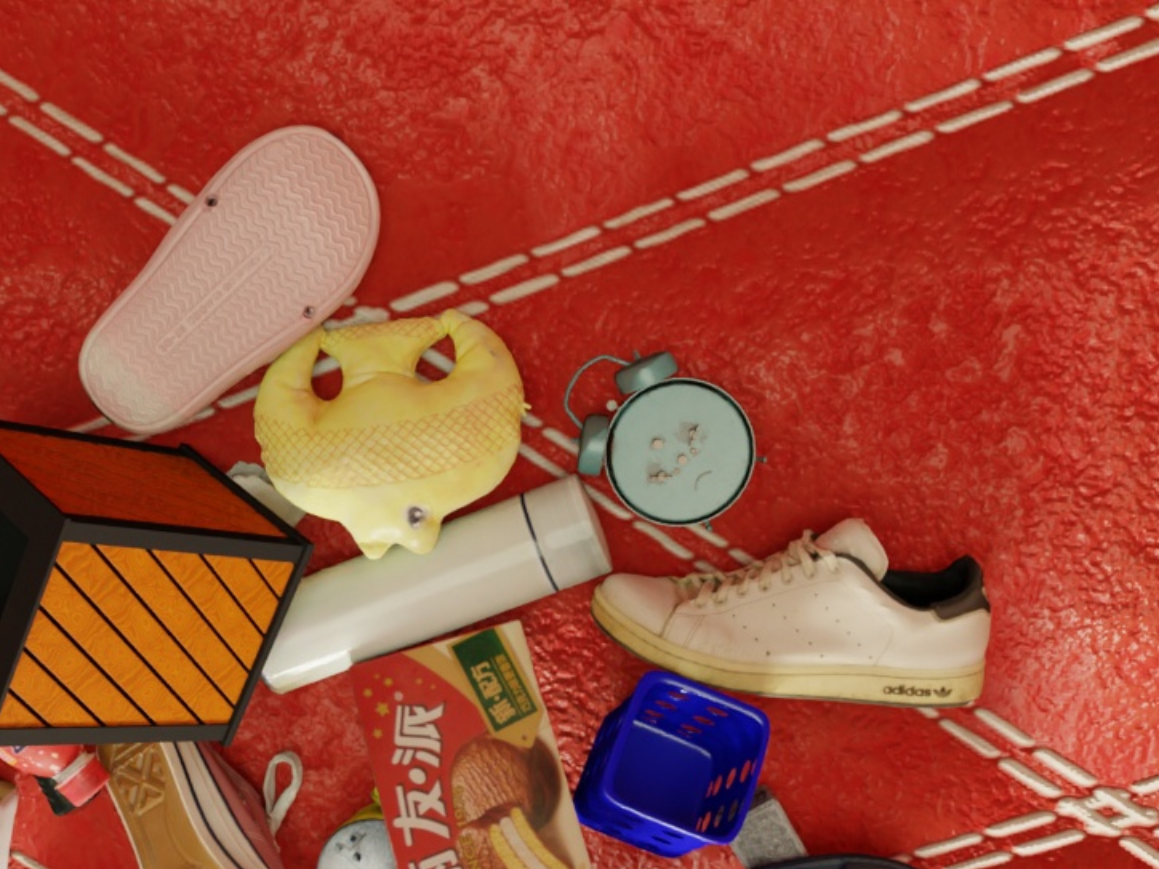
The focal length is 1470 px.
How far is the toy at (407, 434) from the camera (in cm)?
89.4
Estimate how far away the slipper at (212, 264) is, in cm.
89.7
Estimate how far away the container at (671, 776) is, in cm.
89.0
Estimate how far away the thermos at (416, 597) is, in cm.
91.8
